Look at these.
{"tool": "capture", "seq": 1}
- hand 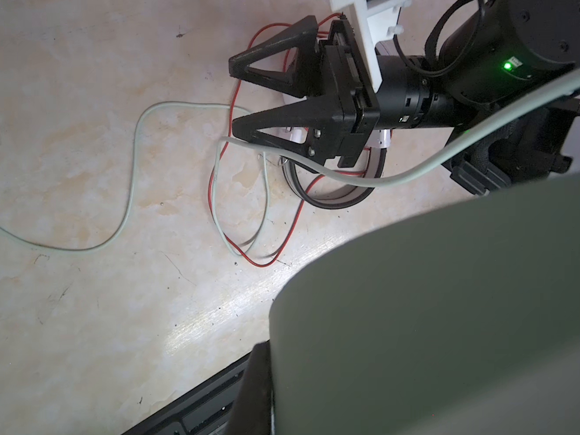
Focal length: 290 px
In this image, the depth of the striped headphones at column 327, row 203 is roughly 435 millimetres.
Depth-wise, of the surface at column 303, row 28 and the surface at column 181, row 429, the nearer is the surface at column 303, row 28.
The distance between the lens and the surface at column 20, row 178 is 315 millimetres.
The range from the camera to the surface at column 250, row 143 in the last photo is 224 millimetres.
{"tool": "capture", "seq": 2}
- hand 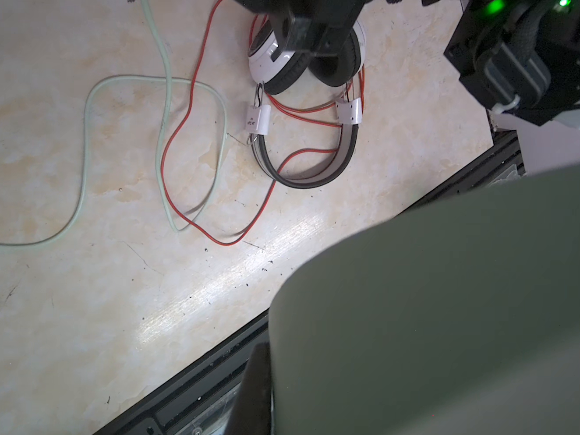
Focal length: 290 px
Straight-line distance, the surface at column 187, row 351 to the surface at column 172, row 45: 367 millimetres.
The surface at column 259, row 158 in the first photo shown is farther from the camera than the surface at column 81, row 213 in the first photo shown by 73 millimetres.
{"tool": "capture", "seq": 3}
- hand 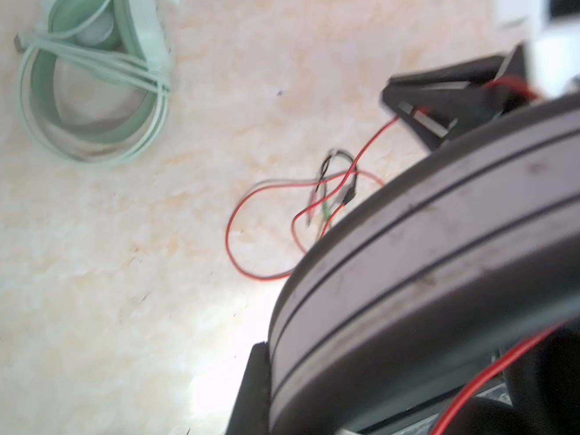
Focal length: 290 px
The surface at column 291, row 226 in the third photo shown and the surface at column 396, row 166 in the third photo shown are 193 millimetres apart.
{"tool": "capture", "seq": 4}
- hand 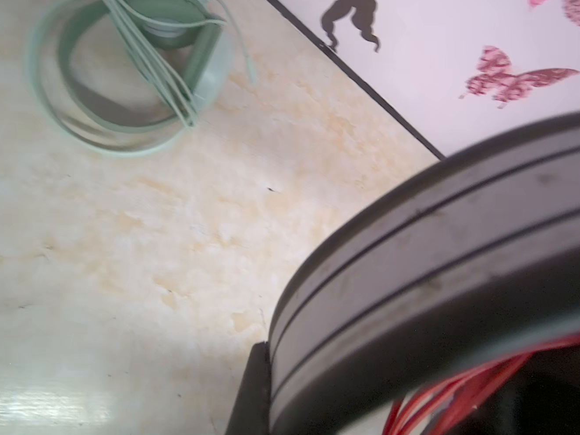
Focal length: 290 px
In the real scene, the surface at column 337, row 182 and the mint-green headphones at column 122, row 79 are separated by 393 millimetres, point to point.
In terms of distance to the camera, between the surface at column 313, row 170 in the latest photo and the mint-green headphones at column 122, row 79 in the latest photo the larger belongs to the surface at column 313, row 170 in the latest photo.
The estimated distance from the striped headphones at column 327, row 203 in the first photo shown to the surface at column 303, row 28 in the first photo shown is 245 millimetres.
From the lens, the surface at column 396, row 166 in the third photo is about 471 millimetres away.
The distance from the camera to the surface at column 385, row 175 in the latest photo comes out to 669 millimetres.
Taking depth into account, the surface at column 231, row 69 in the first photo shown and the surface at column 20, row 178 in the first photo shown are 279 millimetres apart.
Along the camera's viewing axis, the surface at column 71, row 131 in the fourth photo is 316 millimetres out.
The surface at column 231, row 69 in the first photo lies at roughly 241 millimetres from the camera.
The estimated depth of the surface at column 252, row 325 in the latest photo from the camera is 457 millimetres.
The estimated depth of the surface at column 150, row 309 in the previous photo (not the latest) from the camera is 376 millimetres.
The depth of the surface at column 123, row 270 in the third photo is 374 millimetres.
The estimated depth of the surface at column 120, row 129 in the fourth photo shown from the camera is 342 millimetres.
